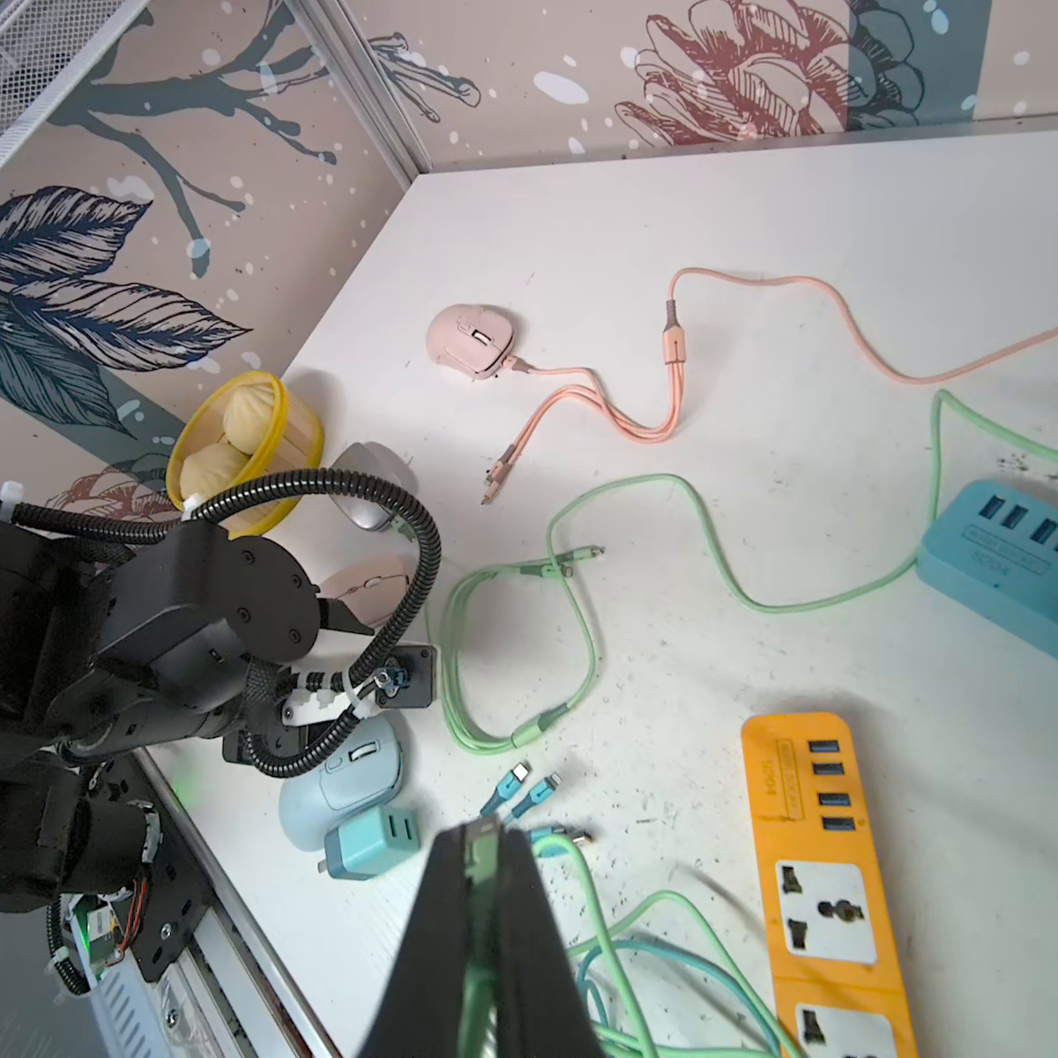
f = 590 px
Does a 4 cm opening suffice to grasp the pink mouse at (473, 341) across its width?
no
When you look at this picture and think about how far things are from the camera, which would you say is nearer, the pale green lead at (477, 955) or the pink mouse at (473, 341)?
the pale green lead
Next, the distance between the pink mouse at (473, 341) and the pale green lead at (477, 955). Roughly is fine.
51 cm
